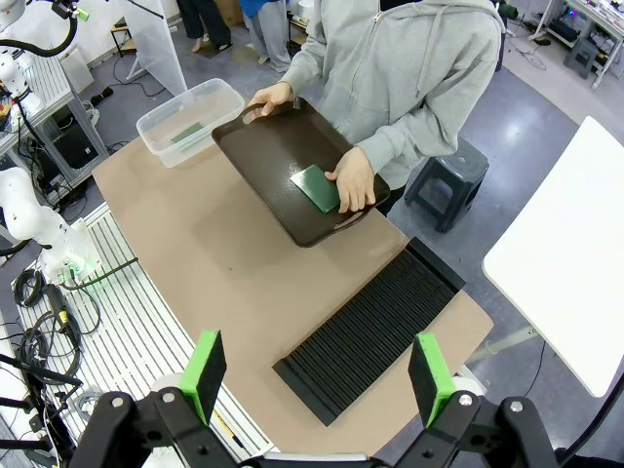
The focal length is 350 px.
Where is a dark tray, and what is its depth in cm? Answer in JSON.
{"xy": [264, 155], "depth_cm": 82.2}
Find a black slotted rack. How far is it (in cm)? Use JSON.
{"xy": [370, 336], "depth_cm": 78.0}
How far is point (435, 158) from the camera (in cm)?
167.1
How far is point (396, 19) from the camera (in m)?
0.615
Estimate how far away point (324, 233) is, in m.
0.718
